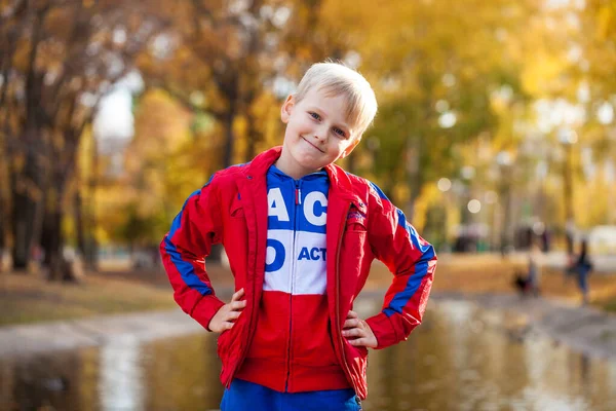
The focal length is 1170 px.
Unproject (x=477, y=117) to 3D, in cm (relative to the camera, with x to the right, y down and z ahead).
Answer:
(684, -353, 4712)

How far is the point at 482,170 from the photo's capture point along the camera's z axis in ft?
186

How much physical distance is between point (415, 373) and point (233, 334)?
1105cm

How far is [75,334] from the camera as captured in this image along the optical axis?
20891 mm

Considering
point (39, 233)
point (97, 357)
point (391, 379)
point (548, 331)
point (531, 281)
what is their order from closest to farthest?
point (391, 379) → point (97, 357) → point (548, 331) → point (531, 281) → point (39, 233)

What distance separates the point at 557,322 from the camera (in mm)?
24750

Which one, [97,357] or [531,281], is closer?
[97,357]

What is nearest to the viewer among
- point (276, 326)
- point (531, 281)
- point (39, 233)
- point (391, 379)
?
point (276, 326)

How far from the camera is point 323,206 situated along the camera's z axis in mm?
3912

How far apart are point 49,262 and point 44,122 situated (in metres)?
4.30

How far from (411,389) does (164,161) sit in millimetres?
50524

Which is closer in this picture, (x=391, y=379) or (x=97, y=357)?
(x=391, y=379)

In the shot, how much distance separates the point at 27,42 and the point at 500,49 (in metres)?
21.4

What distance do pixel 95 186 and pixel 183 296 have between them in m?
44.2

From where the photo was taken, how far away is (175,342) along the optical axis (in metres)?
20.3

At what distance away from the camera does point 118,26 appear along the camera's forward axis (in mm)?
27234

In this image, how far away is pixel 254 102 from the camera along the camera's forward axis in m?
45.2

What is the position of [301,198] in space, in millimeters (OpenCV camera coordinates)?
(-22, -22, 3908)

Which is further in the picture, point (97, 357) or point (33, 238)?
point (33, 238)

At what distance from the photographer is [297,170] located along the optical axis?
13.0 feet

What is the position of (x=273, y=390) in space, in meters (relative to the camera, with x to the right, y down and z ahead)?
(-0.11, 0.61, 3.85)

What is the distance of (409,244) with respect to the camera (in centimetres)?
407

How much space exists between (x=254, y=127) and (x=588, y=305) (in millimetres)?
20379
